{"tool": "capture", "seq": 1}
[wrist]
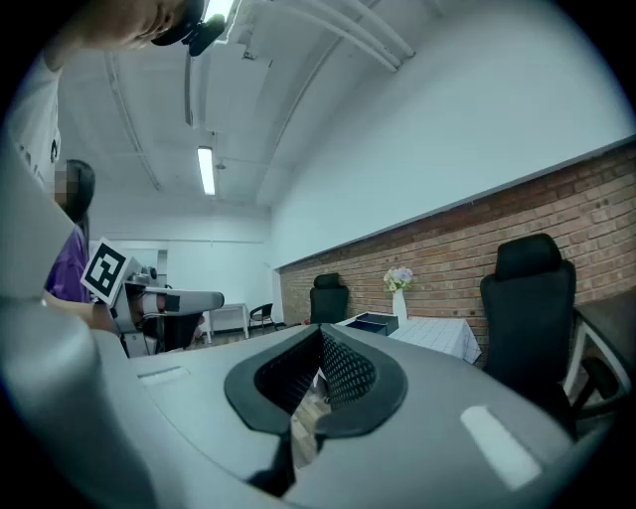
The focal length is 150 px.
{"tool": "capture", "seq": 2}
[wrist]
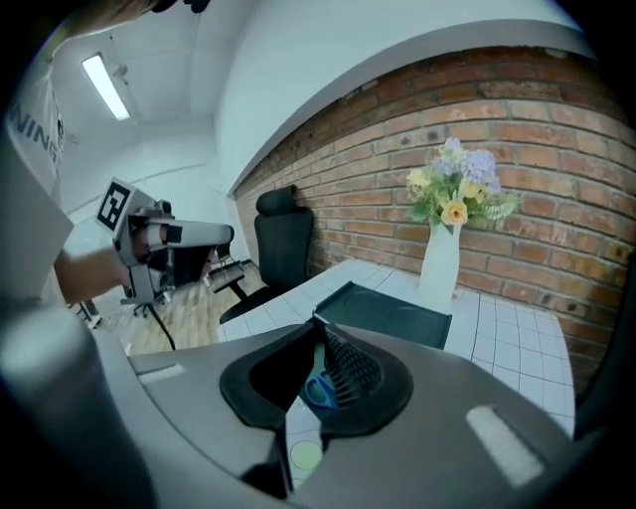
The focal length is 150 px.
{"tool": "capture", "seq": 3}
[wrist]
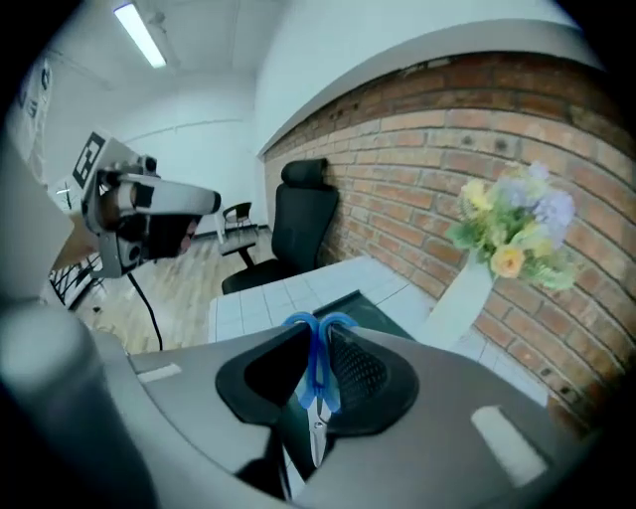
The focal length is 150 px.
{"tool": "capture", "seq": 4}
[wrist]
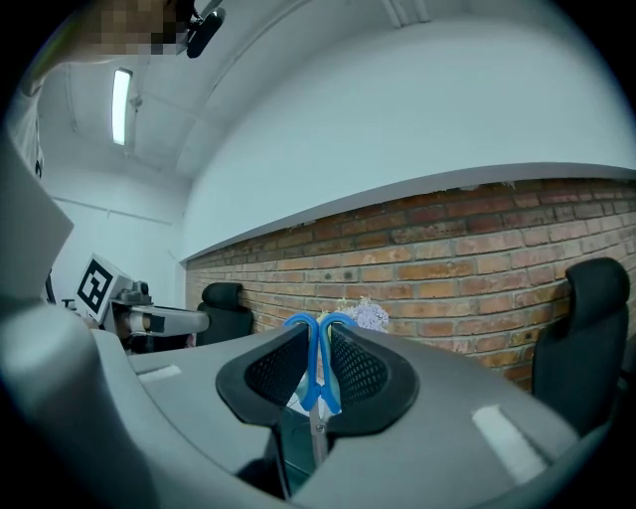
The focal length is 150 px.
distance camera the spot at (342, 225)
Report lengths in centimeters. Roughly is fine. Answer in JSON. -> {"value_cm": 56}
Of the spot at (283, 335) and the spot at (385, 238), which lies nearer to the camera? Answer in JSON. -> {"value": "spot at (283, 335)"}
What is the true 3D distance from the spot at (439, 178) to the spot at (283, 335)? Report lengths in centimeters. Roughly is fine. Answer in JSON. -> {"value_cm": 45}
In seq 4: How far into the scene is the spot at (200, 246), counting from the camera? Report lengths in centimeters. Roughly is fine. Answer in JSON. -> {"value_cm": 121}
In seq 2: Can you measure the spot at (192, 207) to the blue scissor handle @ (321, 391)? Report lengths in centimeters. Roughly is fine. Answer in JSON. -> {"value_cm": 328}
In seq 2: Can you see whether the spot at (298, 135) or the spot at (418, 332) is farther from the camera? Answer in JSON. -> {"value": "spot at (298, 135)"}
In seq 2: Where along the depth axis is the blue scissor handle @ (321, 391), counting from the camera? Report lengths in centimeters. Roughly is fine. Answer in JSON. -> {"value_cm": 21}
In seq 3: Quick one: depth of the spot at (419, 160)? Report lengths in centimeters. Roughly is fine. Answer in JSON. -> {"value_cm": 35}
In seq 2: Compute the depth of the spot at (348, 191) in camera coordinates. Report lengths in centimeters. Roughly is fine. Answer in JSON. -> {"value_cm": 59}
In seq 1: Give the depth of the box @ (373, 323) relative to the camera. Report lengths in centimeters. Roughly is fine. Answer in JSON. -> {"value_cm": 80}
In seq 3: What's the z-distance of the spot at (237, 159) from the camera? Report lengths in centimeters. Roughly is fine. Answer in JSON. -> {"value_cm": 232}
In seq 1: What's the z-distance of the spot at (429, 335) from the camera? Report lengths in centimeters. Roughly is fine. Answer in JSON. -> {"value_cm": 61}
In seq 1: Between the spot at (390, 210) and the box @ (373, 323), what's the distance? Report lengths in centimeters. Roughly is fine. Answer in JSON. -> {"value_cm": 77}
